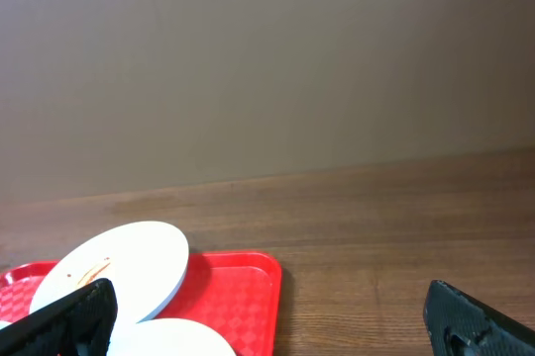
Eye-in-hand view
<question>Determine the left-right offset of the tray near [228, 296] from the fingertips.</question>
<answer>left: 0.048 m</answer>
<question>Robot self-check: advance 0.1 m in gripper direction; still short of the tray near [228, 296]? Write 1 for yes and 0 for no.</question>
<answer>1</answer>
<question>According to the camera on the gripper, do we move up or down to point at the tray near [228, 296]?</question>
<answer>down</answer>
